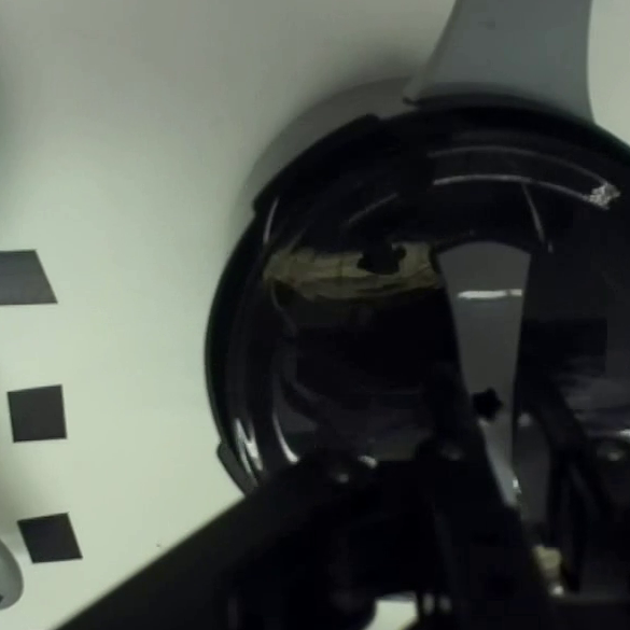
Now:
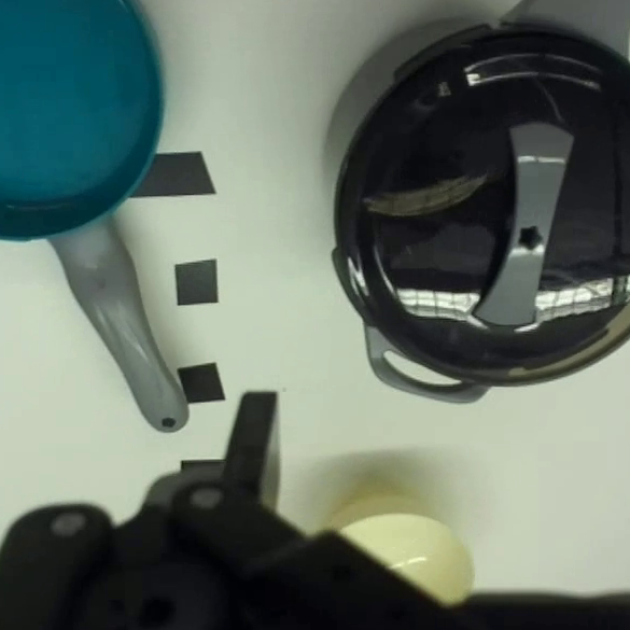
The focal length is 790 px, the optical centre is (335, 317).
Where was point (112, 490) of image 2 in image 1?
out of view
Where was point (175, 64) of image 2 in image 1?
out of view
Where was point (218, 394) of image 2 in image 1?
[73, 552]
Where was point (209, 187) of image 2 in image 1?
[47, 295]
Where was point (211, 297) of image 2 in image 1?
[57, 432]
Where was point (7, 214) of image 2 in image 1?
out of view
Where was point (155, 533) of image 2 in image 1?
on the gripper
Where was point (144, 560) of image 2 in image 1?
on the gripper
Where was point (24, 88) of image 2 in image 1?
out of view
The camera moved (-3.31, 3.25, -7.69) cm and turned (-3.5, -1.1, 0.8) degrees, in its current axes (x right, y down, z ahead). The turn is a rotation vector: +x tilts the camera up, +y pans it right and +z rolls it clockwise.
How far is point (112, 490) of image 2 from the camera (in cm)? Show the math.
In image 1: out of view, so can't triangulate
Estimated depth ≈ 38.5 cm
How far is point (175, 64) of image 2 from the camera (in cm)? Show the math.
In image 1: out of view, so can't triangulate
Estimated depth ≈ 30.3 cm
